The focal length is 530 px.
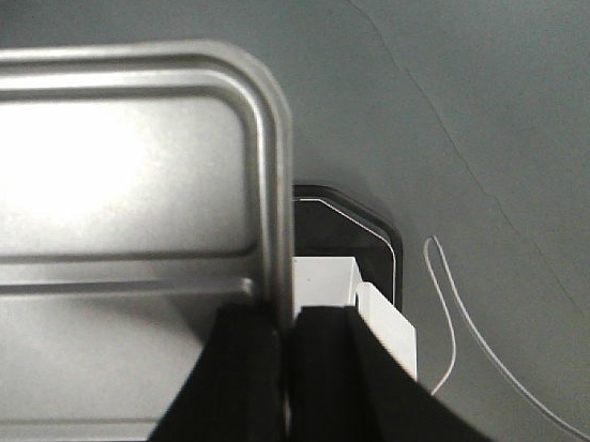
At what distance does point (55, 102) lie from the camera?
10.7 centimetres

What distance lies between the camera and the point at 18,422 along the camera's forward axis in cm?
12.7

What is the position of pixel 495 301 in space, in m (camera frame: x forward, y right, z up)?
(1.164, 0.432, -0.173)

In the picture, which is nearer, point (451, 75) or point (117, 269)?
point (117, 269)

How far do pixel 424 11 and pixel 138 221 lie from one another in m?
0.886

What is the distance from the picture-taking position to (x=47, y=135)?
110 mm

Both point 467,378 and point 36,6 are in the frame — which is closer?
point 36,6

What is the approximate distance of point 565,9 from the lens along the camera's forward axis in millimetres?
908

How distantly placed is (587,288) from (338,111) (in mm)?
656

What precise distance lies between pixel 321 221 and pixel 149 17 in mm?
504

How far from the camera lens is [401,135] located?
0.921 m

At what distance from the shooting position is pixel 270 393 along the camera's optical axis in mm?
81

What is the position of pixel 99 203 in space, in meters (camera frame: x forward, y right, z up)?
(0.115, -0.043, 0.004)

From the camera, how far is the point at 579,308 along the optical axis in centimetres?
116.8

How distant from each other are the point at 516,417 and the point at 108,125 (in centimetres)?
143.9

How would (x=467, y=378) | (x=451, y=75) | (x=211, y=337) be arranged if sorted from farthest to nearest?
(x=467, y=378)
(x=451, y=75)
(x=211, y=337)

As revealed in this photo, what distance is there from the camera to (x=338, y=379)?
3.52 inches

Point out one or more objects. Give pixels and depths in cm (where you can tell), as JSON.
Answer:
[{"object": "tray", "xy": [100, 174], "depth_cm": 11.3}, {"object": "white cable", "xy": [447, 313]}]
